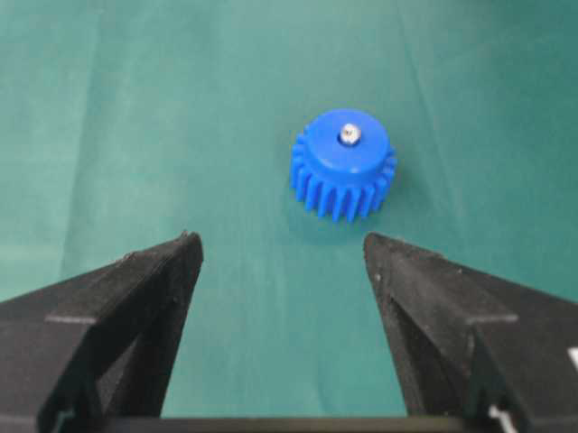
Please tell me the depth of the shaft as seen from the camera. Use millimeters.
352 millimeters.
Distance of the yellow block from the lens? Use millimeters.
I can't tell, because I don't see any yellow block.
